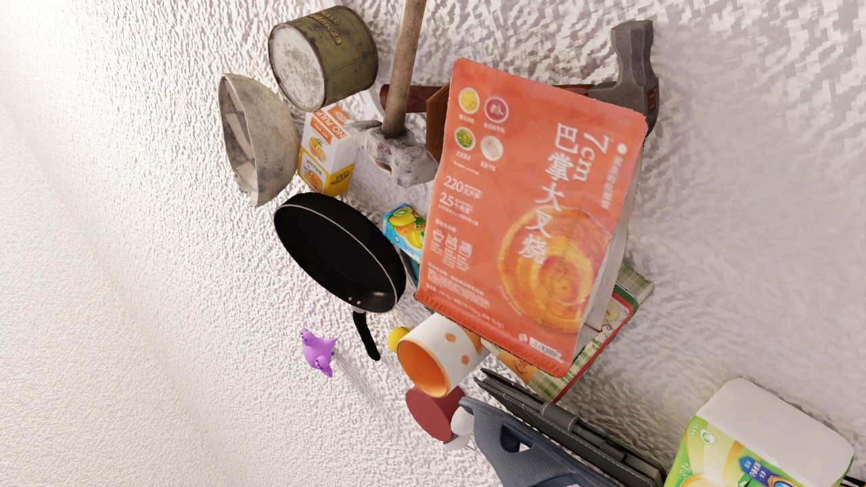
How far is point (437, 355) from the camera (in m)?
0.695
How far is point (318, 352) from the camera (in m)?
1.093
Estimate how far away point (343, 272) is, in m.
0.870
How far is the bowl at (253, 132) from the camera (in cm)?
83.0
